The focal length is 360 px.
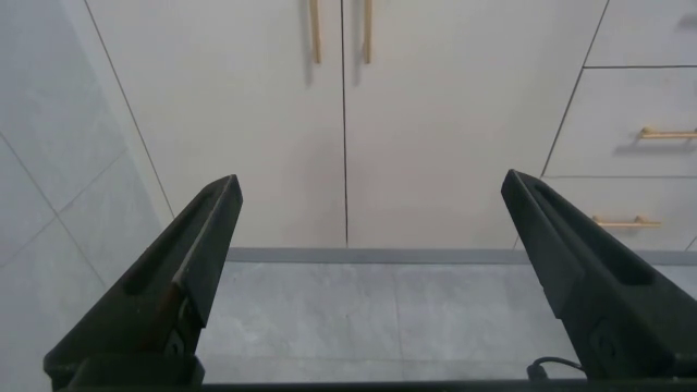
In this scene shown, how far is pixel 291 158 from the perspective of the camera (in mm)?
726

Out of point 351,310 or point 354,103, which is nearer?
point 354,103

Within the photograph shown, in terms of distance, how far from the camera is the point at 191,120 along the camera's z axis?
67.6cm

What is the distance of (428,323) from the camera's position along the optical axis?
0.848 meters

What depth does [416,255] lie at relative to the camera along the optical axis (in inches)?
38.45

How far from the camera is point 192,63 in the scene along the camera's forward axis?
60.7 centimetres

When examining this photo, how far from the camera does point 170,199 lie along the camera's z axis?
2.628 feet

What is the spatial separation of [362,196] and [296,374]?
405 millimetres

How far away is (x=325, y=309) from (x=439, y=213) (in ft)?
1.197

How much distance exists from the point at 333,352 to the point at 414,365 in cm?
17.9

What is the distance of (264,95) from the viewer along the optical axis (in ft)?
2.104

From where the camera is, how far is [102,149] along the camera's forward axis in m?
0.646

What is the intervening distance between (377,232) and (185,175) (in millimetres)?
449

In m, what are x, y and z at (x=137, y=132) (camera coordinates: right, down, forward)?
(-0.407, -0.133, 0.692)

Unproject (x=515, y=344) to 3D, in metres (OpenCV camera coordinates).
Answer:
(0.388, 0.331, 0.804)

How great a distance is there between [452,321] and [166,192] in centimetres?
72.7

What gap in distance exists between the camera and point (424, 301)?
89.7 centimetres

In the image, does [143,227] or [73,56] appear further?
[143,227]

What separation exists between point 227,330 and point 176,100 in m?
0.526

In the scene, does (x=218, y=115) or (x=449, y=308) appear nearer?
(x=218, y=115)

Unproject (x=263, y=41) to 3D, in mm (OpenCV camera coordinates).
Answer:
(-136, -260, 582)
